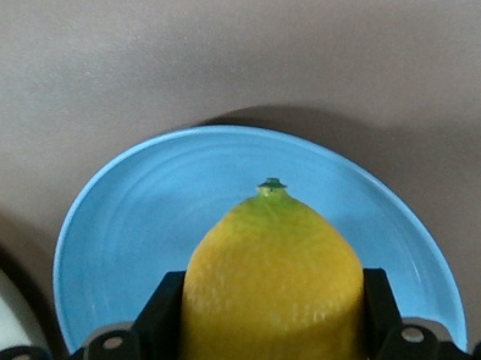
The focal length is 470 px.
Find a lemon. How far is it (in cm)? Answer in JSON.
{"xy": [272, 298], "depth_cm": 13.3}
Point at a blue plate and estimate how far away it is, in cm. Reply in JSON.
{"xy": [137, 221], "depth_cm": 24.1}
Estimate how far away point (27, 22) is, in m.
0.242
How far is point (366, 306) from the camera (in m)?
0.138
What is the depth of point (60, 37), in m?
0.240
